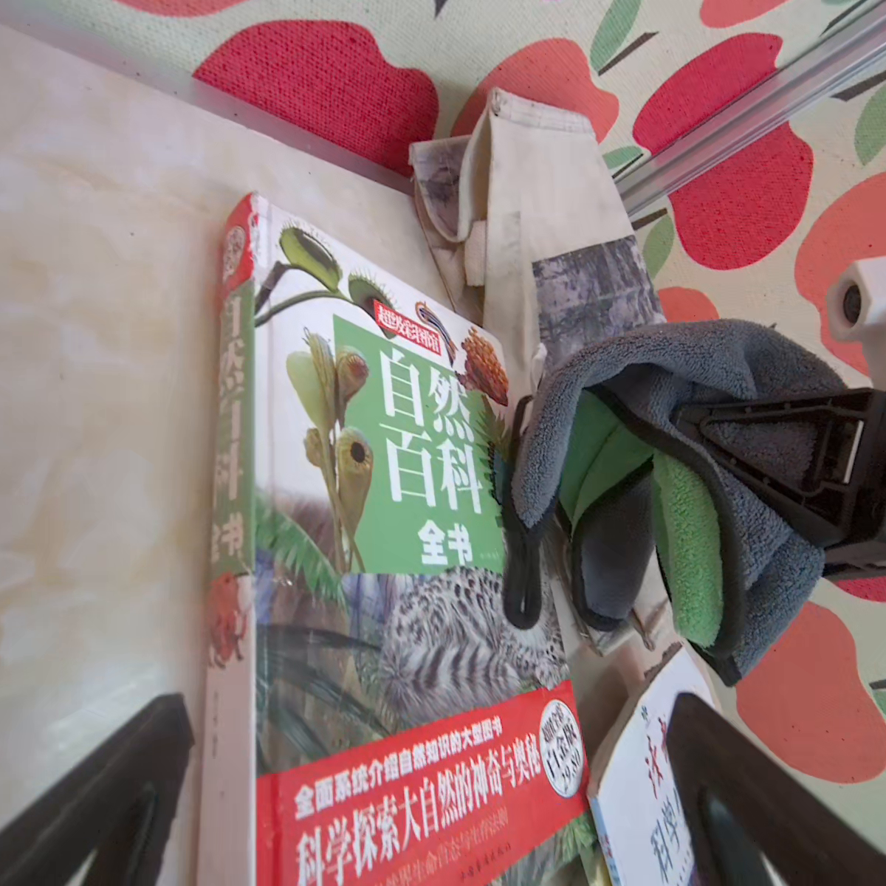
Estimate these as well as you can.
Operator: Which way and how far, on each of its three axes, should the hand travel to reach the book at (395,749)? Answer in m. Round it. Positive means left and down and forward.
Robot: [0.01, 0.07, 0.04]
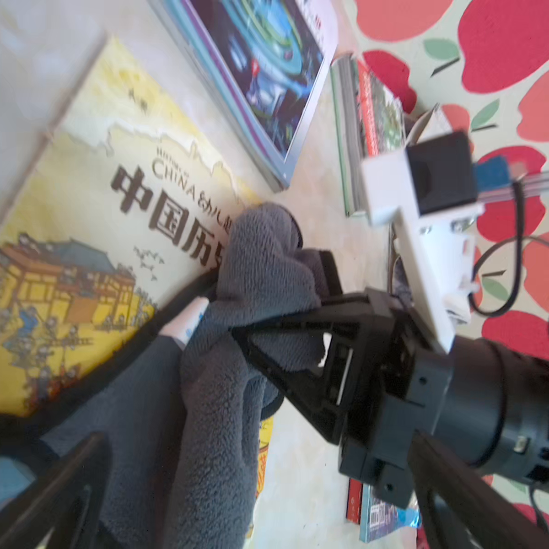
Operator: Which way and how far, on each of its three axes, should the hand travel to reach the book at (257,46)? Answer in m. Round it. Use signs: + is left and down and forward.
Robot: [0.00, -0.13, 0.23]
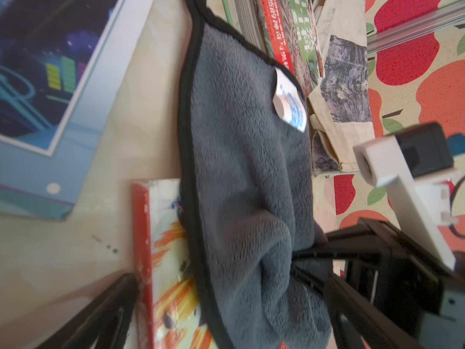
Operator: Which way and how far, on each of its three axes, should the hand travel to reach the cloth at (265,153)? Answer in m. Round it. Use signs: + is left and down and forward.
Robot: [-0.02, -0.04, 0.06]
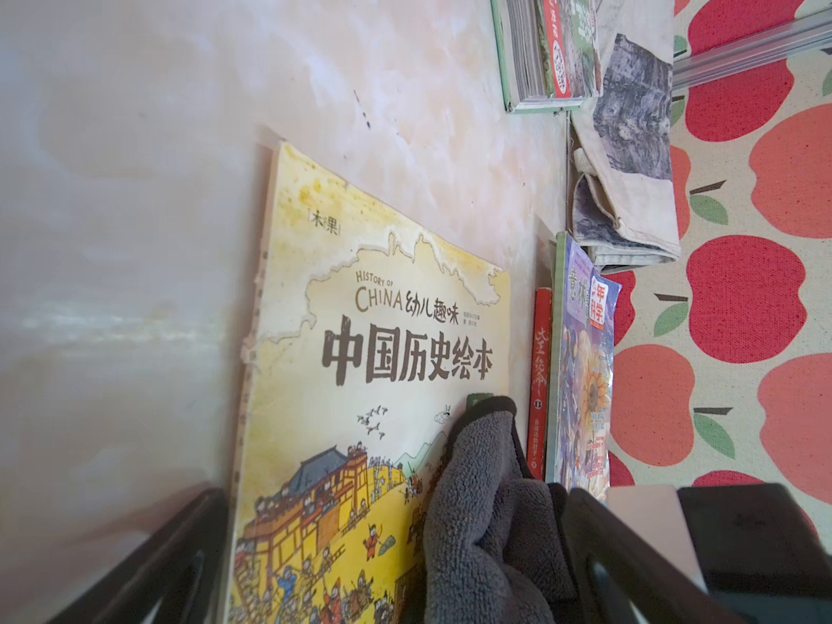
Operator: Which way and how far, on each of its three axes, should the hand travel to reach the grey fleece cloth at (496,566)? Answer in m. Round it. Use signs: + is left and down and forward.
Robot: [-0.04, 0.07, 0.02]
